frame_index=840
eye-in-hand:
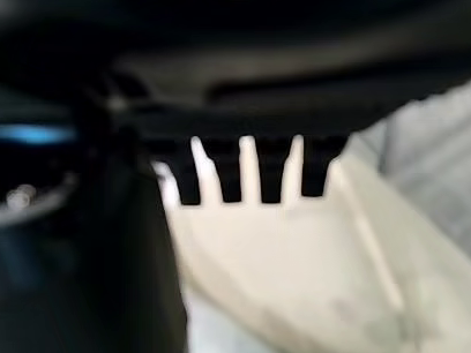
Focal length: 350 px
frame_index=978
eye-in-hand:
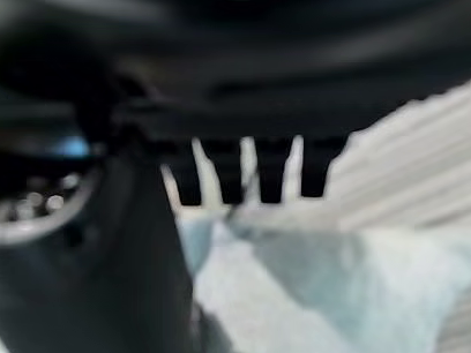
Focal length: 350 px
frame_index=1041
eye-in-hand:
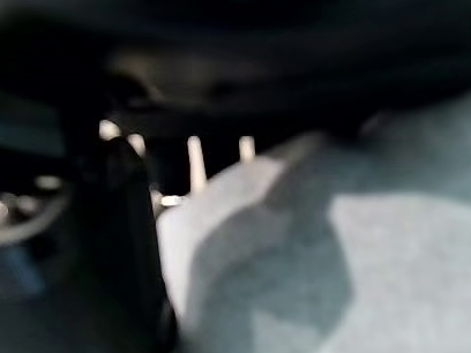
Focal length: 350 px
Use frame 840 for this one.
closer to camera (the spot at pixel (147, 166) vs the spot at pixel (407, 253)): The spot at pixel (147, 166).
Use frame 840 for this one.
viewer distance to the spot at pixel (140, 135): 81mm.
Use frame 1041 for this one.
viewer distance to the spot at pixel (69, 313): 68mm.
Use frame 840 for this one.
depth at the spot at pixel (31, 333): 70mm.
